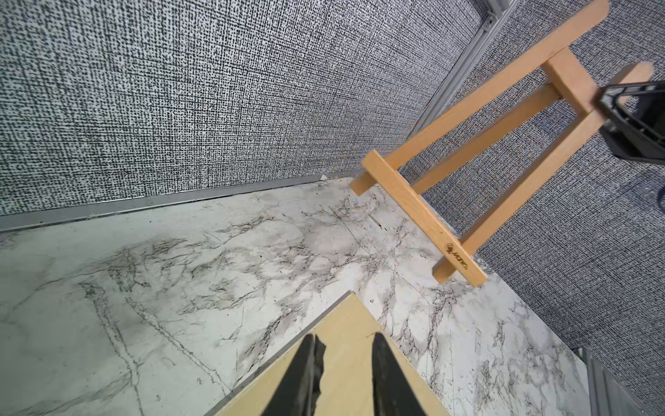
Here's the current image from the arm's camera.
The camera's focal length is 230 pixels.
lens-to-pixel [264, 66] distance (millimetres) ... 349
pixel [175, 191] camera depth (millimetres) ... 385
pixel [400, 273] vs pixel [184, 71] closest ... pixel [184, 71]
range to pixel [226, 291] (millimetres) ... 306
depth of pixel [100, 355] (millimetres) ... 219
